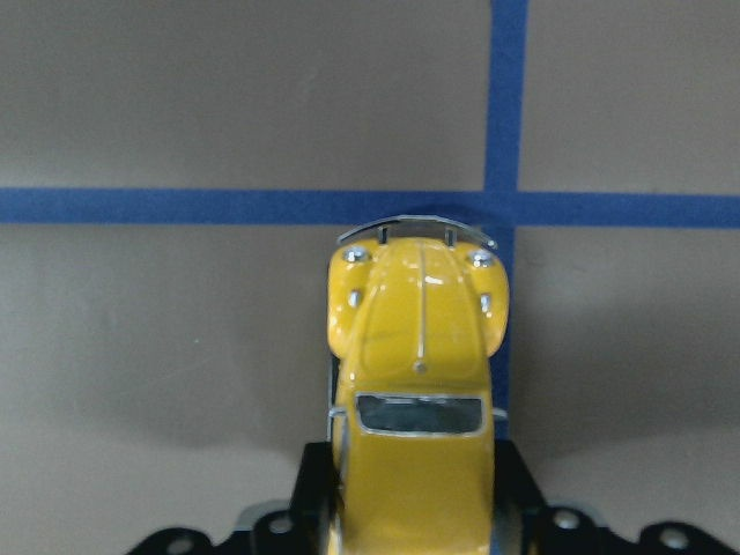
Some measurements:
Prompt: Could you check if the surface at 186,320 is closer to the camera than 90 mm?
A) Yes B) No
Response: B)

Prompt: From the camera, how far is the surface at 339,228?
A) 158 mm B) 84 mm C) 298 mm
Response: A)

Prompt: i need the depth for the surface at 229,236
A) 157 mm B) 292 mm
Response: A)

Prompt: What is the distance between the camera and the surface at 503,177?
A) 43 mm B) 159 mm C) 83 mm
Response: B)

Prompt: depth of the surface at 44,93
A) 75 mm B) 53 mm C) 149 mm D) 106 mm
Response: C)

Prompt: Depth of the surface at 224,53 from the viewer?
A) 75 mm B) 150 mm C) 38 mm D) 299 mm
Response: B)

